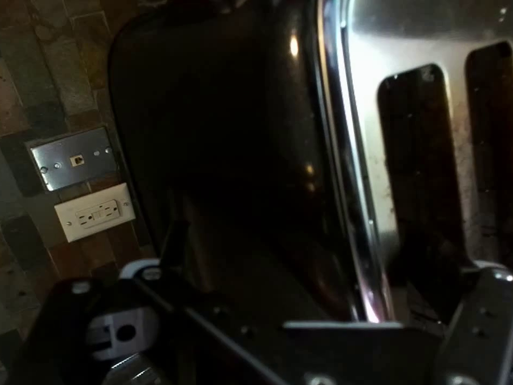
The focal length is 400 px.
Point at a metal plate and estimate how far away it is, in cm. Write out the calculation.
Position in the image: (84, 149)
Endpoints: (39, 170), (110, 147)
Size in pixels = sqrt((110 - 39)^2 + (170 - 147)^2) = 75 px
Actual size: about 11.2 cm
Distance from the camera = focal length * actual size / size in pixels = 400 * 11.2 / 75 = 59.7 cm
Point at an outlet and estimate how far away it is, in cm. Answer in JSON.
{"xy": [98, 211], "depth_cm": 67.3}
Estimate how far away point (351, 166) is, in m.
0.132
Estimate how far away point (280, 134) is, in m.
0.141
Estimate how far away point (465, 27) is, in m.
0.152
